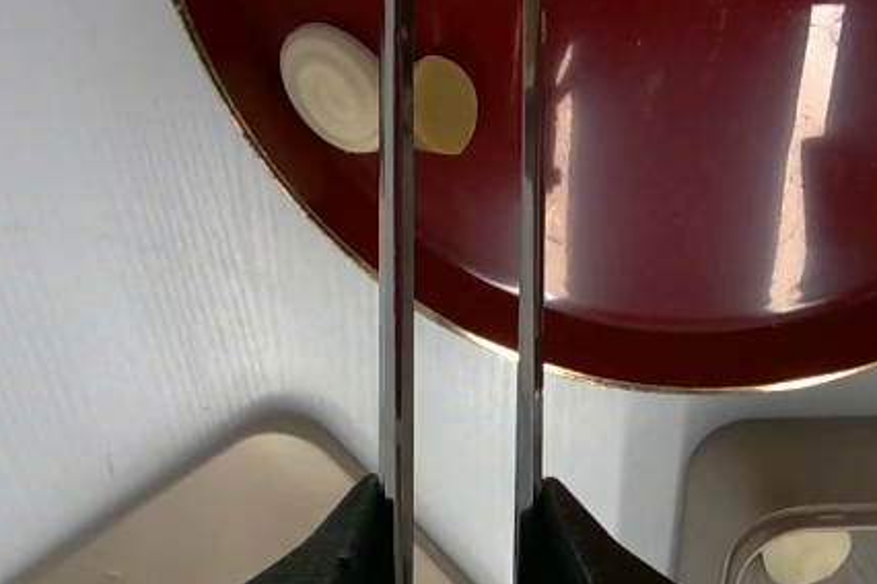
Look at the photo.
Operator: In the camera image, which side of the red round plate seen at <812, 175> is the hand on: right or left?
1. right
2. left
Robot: 2. left
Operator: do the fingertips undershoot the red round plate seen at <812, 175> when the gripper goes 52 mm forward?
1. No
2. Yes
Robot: 2. Yes
